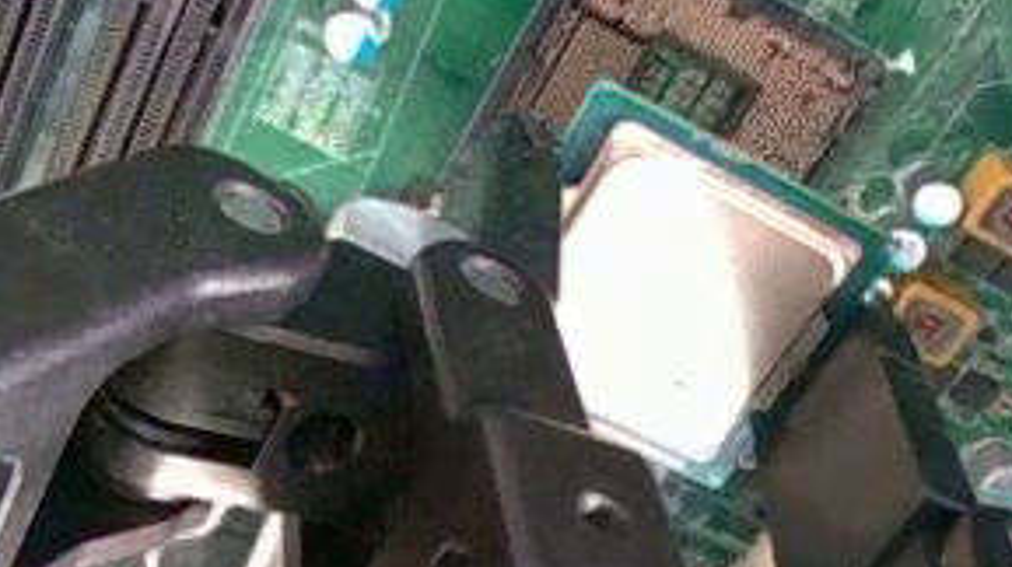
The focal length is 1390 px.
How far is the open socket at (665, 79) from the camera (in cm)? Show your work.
Physical size ~ 4.1 cm
Endpoints: (536, 7), (820, 166)
Size in the image = sqrt((820 - 536)**2 + (166 - 7)**2) = 325 px
Distance from the camera = focal length * physical size / size in the image = 1390 * 4.1 / 325 = 17.5 cm
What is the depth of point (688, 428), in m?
0.159
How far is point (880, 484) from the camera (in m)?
0.133
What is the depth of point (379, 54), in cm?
17.4
